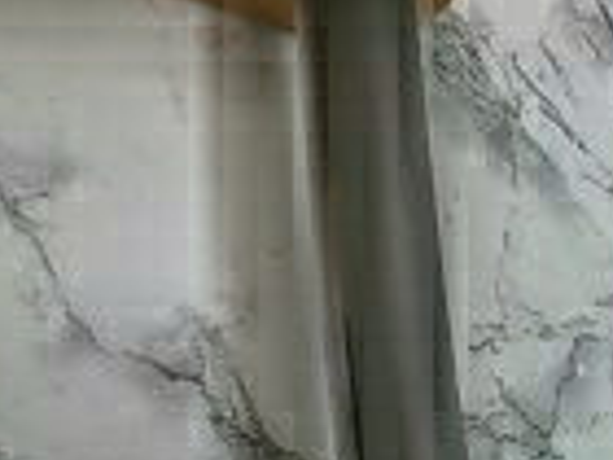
Input: Along the viewing direction, how far away is the spot seen at column 378, row 300? Roughly is fine. Spell it out.
Output: eighteen centimetres
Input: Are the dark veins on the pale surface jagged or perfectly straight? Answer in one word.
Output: Jagged
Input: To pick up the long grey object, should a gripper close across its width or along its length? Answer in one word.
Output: Width
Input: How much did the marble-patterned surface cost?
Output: Can't tell from the photo.
